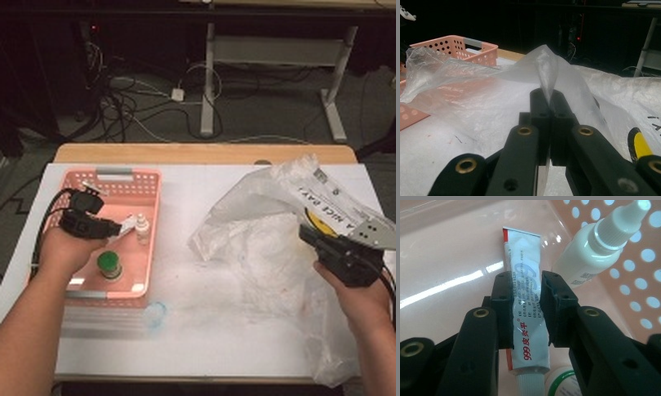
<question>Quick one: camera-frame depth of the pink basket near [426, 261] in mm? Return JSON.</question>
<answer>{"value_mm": 141}</answer>
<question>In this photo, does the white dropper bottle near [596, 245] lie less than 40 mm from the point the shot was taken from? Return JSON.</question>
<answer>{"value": false}</answer>
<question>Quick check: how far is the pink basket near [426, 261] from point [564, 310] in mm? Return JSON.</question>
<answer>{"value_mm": 122}</answer>
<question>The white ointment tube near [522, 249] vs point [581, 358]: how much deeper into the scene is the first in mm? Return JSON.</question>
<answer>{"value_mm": 49}</answer>
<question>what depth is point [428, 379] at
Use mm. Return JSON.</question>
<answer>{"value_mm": 55}</answer>
